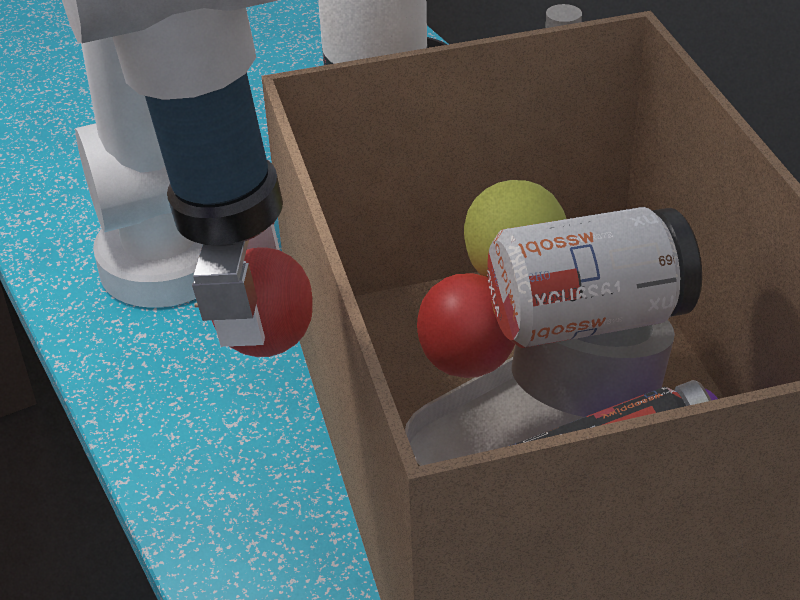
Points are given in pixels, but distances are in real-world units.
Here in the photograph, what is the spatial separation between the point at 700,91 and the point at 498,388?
0.26 m

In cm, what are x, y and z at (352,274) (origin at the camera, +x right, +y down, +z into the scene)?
(-3.9, -2.1, 108.1)

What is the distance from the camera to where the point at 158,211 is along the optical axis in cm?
105.2

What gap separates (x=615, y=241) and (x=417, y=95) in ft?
0.79

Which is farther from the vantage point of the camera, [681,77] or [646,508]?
[681,77]

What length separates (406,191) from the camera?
41.01 inches

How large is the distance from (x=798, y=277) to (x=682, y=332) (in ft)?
0.70

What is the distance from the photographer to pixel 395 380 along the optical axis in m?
1.02

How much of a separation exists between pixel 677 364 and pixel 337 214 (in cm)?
28.9

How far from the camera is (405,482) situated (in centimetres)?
66.8

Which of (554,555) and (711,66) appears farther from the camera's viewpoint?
(711,66)

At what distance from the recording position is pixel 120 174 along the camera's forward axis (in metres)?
1.02

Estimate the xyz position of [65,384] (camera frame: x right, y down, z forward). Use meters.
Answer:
(-0.261, 0.066, 1.032)

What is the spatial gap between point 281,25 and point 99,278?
1.462 ft

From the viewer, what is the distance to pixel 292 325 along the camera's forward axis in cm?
73.1

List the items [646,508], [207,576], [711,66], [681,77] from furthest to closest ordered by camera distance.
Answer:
[711,66]
[681,77]
[207,576]
[646,508]

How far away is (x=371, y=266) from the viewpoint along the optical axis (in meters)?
1.08

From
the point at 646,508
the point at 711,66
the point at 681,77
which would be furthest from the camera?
the point at 711,66

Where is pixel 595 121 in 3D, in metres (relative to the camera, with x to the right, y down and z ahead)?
(0.155, -0.141, 1.047)

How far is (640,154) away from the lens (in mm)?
1061

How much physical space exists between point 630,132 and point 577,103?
0.06 m

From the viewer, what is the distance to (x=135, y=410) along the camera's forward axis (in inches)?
39.69
